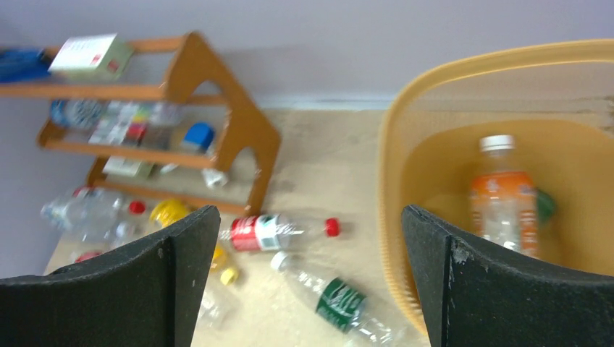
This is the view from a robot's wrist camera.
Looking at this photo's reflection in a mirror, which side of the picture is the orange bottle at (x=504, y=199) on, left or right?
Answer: Left
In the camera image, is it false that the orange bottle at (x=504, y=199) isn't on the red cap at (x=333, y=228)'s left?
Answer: No
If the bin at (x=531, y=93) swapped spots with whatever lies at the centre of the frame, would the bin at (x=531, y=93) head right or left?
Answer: Left
